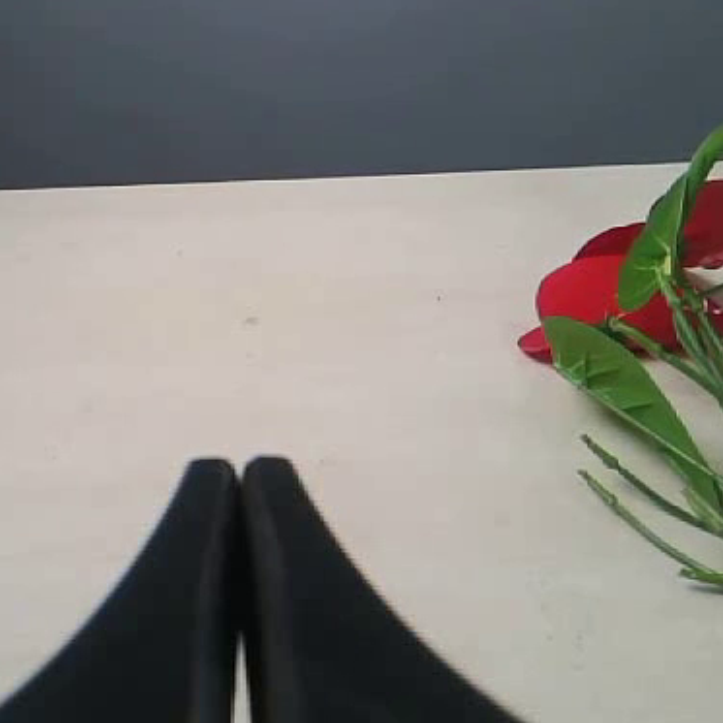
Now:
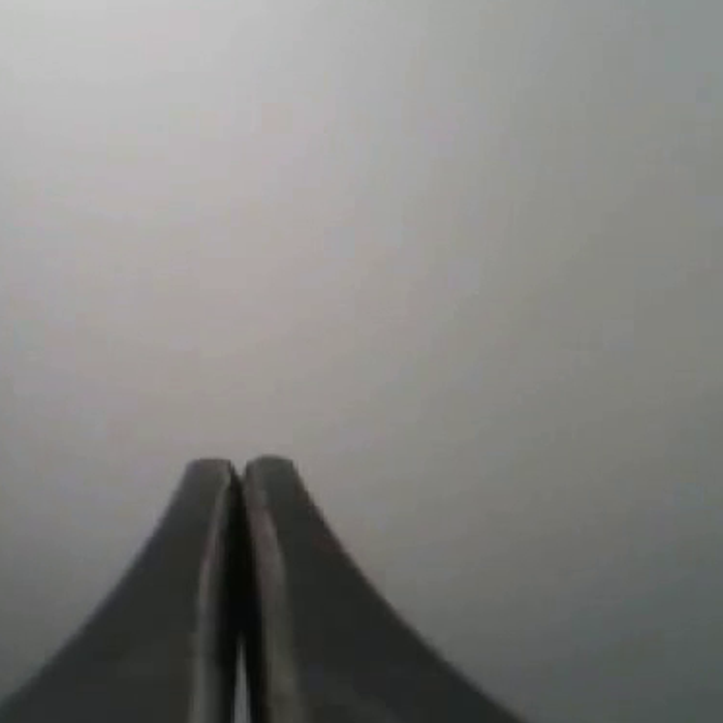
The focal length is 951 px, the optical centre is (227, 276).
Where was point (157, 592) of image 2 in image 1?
on the gripper
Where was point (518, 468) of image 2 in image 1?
out of view
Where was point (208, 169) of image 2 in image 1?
out of view
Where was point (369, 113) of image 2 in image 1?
out of view
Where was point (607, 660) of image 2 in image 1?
out of view
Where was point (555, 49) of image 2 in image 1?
out of view
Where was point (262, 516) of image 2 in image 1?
on the gripper
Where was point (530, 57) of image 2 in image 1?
out of view
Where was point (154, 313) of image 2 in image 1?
out of view
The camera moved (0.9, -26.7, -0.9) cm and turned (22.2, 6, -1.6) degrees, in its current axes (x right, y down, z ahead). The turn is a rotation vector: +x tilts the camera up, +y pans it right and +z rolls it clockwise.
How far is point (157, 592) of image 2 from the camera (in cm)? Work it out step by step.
In image 1: it moves with the camera, so can't triangulate
Depth by eye ≈ 8.5 cm
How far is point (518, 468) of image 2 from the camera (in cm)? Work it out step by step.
In image 1: out of view, so can't triangulate
Depth by eye ≈ 90.5 cm
